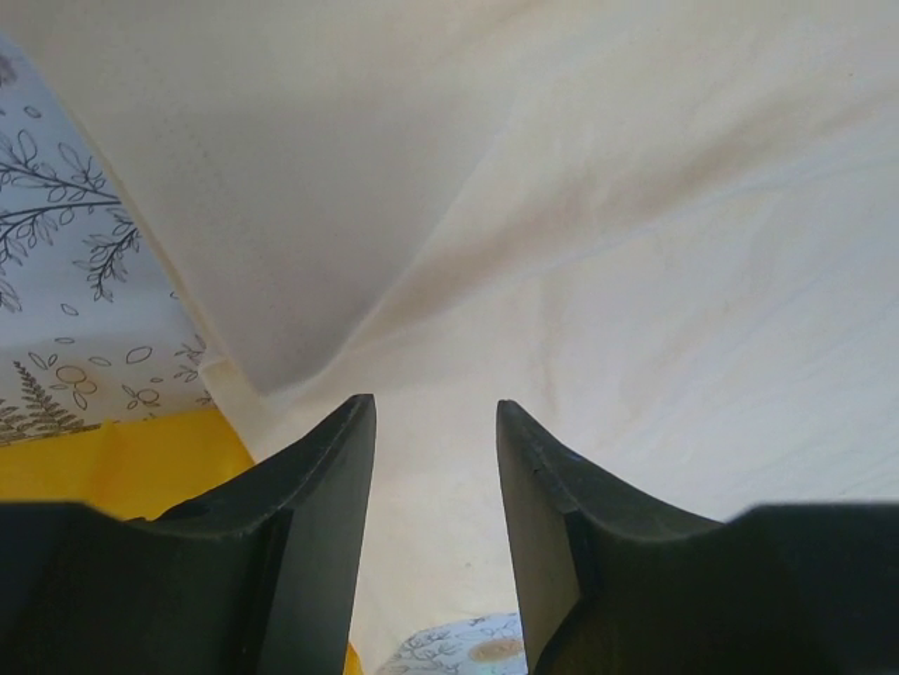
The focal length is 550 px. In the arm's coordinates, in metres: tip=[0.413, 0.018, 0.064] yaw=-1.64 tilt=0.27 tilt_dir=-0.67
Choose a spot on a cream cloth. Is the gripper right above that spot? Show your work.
Cream cloth: at (653, 190)
Where the gripper would land: (414, 316)
Error right in the image ≈ 0.074 m
Error up in the image ≈ 0.040 m
Image right, in the arm's axes = (cos(yaw), sin(yaw)) = (cos(-1.64), sin(-1.64)) = (-0.069, -0.998)
Image up, in the arm's axes = (-sin(yaw), cos(yaw)) = (0.998, -0.069)
Move = error right * image right + error up * image up = 0.074 * (-0.069, -0.998) + 0.040 * (0.998, -0.069) = (0.035, -0.077) m
Target = tip + move = (0.413, 0.018) + (0.035, -0.077) = (0.448, -0.059) m
Distance to move = sqrt(0.035^2 + (-0.077)^2) = 0.085 m
Lined up (within 0.02 m)? 0.085 >= 0.02, so no
